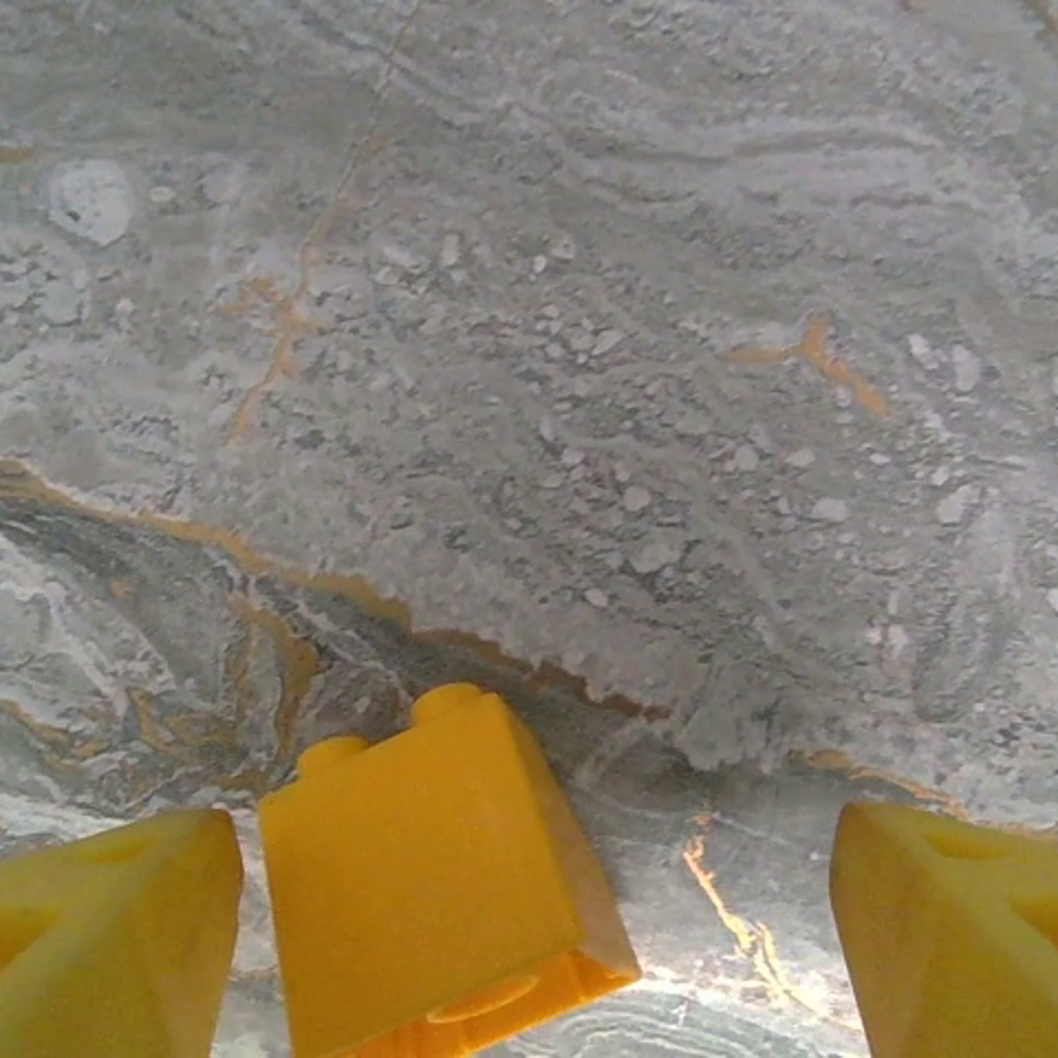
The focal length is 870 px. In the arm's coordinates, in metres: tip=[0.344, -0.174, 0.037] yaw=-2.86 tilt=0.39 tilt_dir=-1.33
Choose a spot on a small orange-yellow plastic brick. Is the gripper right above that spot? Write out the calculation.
Small orange-yellow plastic brick: at (433, 880)
Going straight down, the gripper lands at: (532, 855)
Gap right in the picture ≈ -0.010 m
Gap up in the picture ≈ 0.001 m
Picture right, in the arm's axes = (cos(yaw), sin(yaw)) = (cos(-2.86), sin(-2.86)) = (-0.961, -0.278)
Picture up, in the arm's axes = (-sin(yaw), cos(yaw)) = (0.278, -0.961)
Move = gap right * picture right + gap up * picture up = -0.010 * (-0.961, -0.278) + 0.001 * (0.278, -0.961) = (0.010, 0.002) m
New position = tip + move = (0.344, -0.174) + (0.010, 0.002) = (0.354, -0.172) m
Distance to move = sqrt(0.010^2 + 0.002^2) = 0.010 m
Lined up (within 0.02 m)? 0.010 < 0.02, so yes
